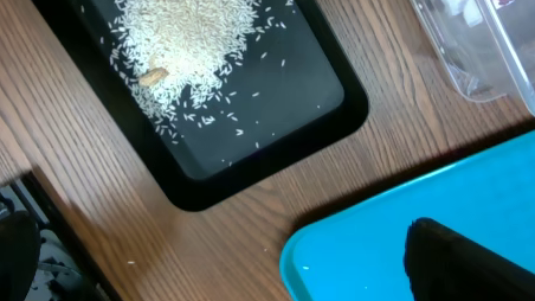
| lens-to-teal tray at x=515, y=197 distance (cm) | 35.0 |
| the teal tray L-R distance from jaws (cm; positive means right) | 26.9 |
